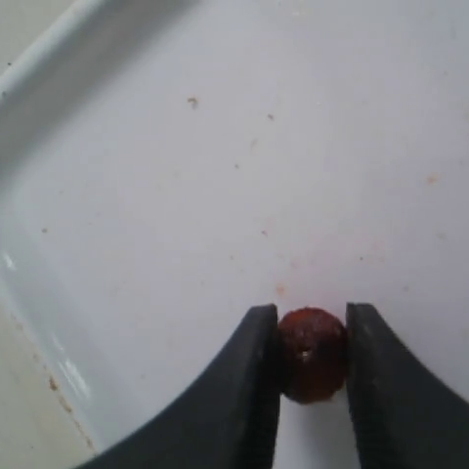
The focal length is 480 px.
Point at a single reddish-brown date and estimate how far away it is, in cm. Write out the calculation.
Position in the image: (312, 355)
Edge pixels: (311, 306), (317, 402)
Span in the image = √((317 - 311)² + (402 - 306)²) = 96 px
Actual span ≈ 2.0 cm
Distance = focal length × actual span / span in the image = 480 × 2.0 / 96 = 10.0 cm
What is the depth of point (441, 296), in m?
0.12
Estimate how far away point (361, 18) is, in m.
0.12
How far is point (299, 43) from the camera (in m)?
0.13
